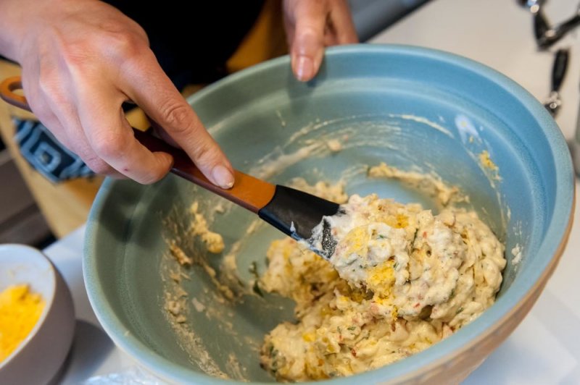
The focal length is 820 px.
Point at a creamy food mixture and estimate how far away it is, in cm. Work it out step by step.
Pixel: (378, 286)
Edge pixels: (265, 339), (494, 237)
Apparent size = sqrt((494 - 265)^2 + (339 - 237)^2) = 251 px
True size: about 16.0 cm
Distance = focal length * true size / apparent size = 820 * 16.0 / 251 = 52.3 cm
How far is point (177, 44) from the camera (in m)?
0.743
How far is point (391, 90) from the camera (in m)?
0.595
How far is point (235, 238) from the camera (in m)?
0.631
